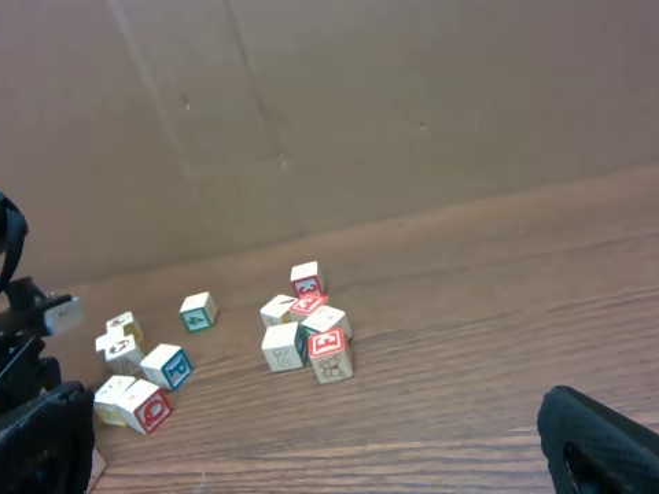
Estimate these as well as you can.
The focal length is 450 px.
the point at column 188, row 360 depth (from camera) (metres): 0.434
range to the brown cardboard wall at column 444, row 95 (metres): 0.545
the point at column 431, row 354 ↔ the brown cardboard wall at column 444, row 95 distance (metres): 0.333
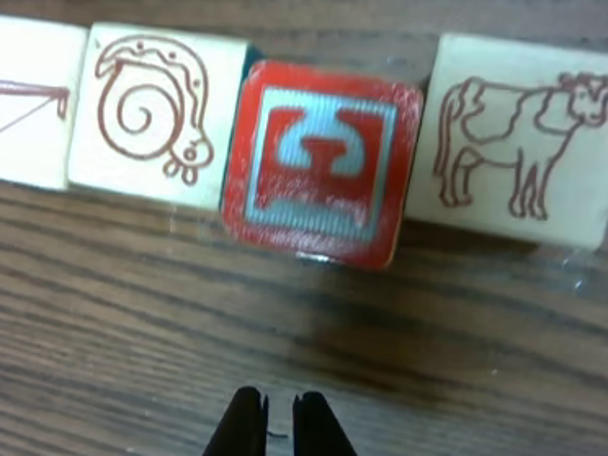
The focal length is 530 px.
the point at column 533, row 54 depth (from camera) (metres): 0.080
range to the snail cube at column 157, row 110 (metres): 0.092
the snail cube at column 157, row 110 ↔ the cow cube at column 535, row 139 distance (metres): 0.062
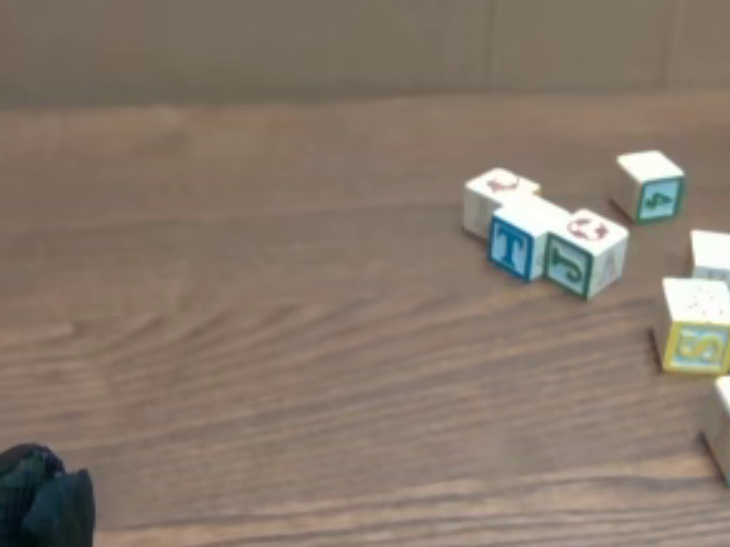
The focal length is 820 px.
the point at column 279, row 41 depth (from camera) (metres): 0.596
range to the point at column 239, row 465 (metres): 0.327
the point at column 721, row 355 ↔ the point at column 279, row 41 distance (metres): 0.389
